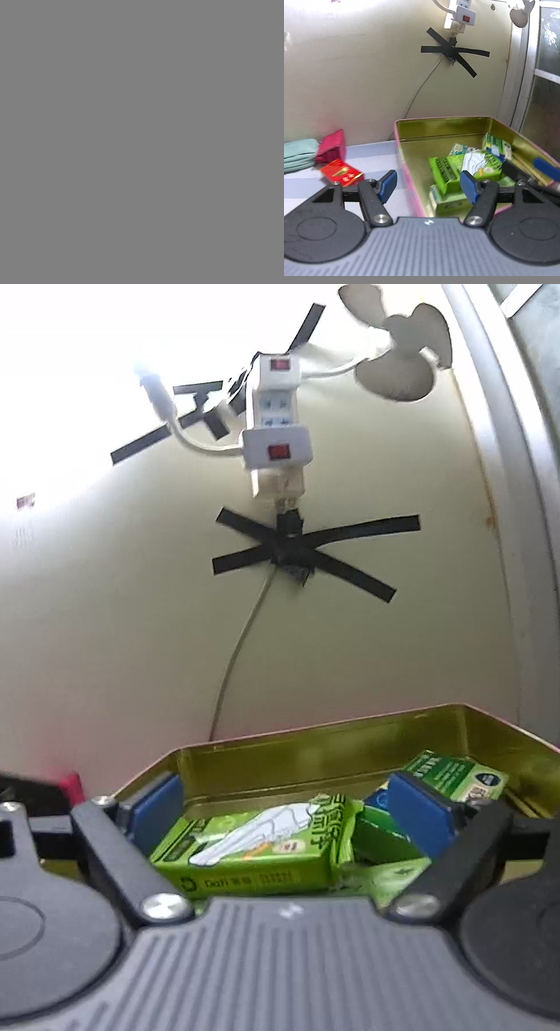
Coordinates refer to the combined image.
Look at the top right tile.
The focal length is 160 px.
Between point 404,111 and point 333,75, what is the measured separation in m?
0.211

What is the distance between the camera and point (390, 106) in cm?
39.6

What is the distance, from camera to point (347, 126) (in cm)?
37.6

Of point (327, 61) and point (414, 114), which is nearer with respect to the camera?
point (327, 61)

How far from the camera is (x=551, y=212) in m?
0.051

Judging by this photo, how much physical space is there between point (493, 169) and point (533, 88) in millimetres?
399

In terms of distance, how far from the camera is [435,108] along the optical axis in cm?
44.6

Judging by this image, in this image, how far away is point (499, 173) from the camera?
0.770ft

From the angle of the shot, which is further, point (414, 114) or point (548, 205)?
point (414, 114)

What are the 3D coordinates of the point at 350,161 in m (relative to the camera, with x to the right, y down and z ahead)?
(-0.163, 0.053, 0.335)

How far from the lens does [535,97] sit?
0.430 metres

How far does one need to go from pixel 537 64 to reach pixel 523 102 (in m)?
0.156

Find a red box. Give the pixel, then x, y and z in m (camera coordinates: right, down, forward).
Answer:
(342, 175), at (-0.148, 0.068, 0.262)

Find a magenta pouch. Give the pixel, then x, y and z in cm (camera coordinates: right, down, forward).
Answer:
(332, 146), at (-19.5, 1.8, 30.4)

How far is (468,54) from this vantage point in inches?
15.75

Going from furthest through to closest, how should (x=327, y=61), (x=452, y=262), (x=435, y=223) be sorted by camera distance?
(x=327, y=61) → (x=435, y=223) → (x=452, y=262)

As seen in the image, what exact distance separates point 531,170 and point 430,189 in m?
0.264

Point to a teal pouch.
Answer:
(287,157)

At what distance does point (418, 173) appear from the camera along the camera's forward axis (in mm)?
313

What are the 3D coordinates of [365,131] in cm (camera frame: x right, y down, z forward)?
(-14.9, -1.8, 40.1)
